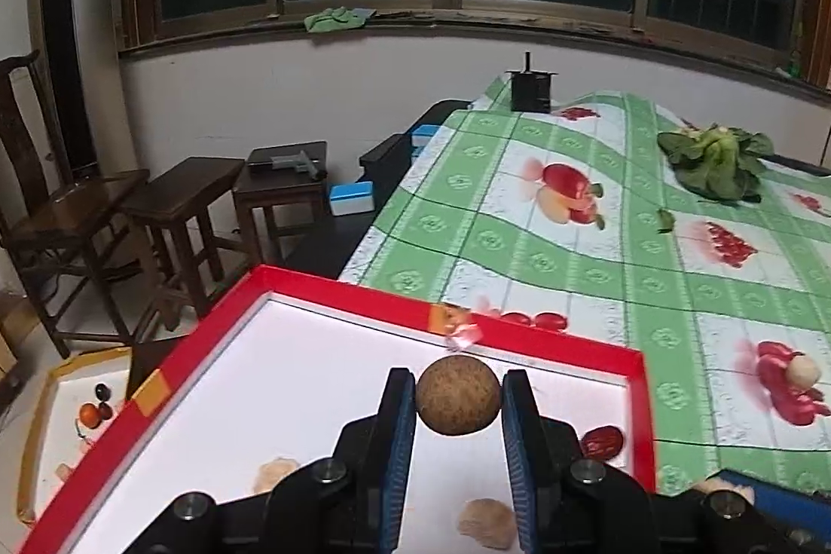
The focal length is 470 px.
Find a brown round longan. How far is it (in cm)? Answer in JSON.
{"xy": [458, 397], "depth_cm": 11.0}
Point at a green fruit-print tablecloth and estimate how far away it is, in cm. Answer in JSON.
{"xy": [675, 295], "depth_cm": 36.1}
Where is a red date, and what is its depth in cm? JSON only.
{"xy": [603, 442], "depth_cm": 21.8}
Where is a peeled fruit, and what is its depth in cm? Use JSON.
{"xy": [803, 372], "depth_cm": 26.0}
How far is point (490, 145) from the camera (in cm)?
49.0
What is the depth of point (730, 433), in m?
0.243
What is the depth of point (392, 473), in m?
0.082
